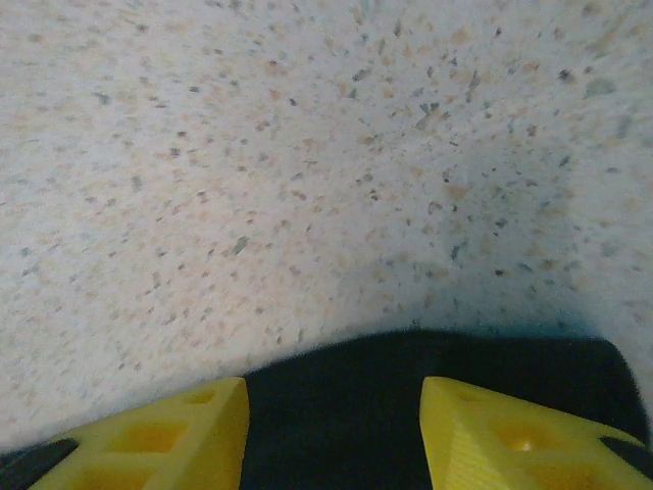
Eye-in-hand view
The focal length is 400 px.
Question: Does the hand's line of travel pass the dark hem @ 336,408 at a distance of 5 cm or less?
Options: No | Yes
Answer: Yes

